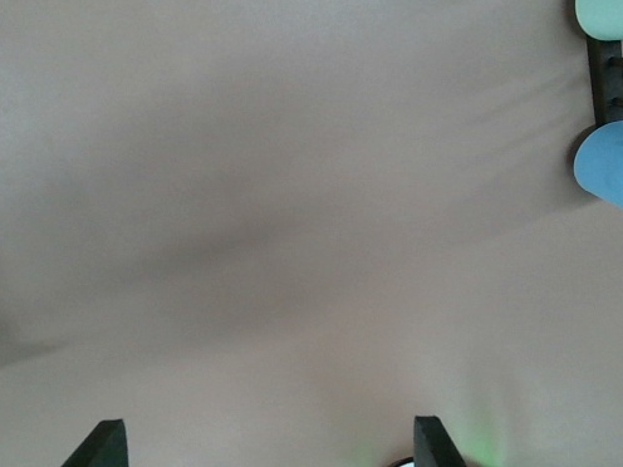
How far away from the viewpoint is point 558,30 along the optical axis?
18.93 inches

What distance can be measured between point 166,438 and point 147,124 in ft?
1.419

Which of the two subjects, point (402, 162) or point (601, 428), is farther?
point (601, 428)

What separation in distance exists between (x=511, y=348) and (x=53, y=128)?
602 mm

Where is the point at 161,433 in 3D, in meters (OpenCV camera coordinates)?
(-0.208, 0.278, 0.660)

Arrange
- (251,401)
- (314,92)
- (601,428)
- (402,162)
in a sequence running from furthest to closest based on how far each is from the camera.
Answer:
1. (601,428)
2. (251,401)
3. (402,162)
4. (314,92)

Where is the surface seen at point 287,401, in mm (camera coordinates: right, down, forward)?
(-33, 226, 648)

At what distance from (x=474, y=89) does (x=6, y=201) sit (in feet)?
1.673

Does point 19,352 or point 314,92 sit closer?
point 314,92

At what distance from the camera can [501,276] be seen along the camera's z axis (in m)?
0.590

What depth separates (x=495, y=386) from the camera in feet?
2.156

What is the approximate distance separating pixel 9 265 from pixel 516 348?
0.634m

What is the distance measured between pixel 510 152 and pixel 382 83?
0.161 metres

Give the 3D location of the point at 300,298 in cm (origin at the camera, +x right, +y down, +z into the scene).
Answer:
(-1.3, 7.9, 58.8)

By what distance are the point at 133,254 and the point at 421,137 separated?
346mm

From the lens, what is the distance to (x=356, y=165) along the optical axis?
0.526 metres

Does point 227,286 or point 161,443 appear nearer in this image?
point 227,286

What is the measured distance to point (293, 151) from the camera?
51.6 cm

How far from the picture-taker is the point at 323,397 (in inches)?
25.55

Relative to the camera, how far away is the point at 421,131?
515mm

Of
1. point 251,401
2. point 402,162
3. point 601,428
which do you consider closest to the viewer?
point 402,162

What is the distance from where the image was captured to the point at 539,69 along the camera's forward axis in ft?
1.626

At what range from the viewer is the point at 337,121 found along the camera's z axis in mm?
505
